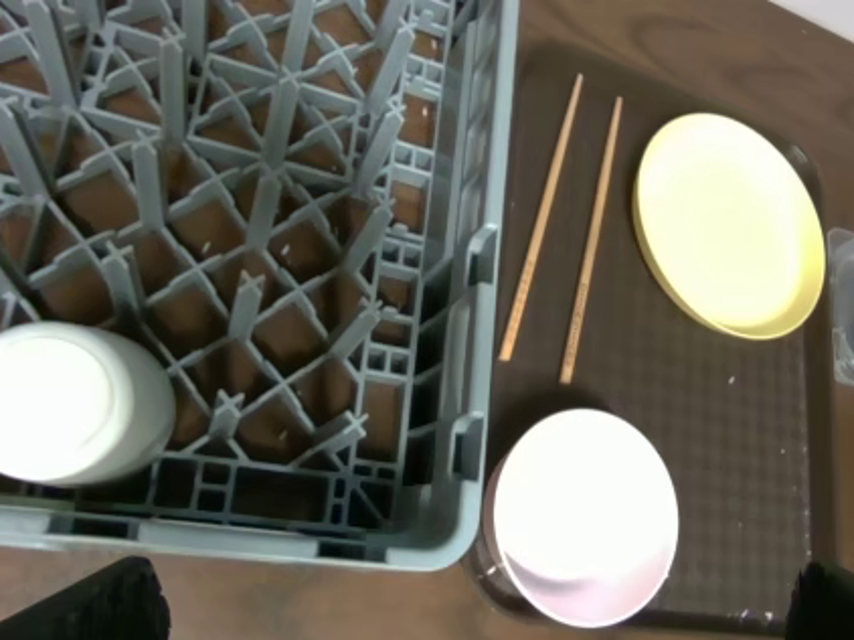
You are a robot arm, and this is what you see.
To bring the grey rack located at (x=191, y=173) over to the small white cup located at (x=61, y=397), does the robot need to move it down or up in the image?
down

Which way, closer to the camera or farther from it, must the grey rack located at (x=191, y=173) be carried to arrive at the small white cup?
closer

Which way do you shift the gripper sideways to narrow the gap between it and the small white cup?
left

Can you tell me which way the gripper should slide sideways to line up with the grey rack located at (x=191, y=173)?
left

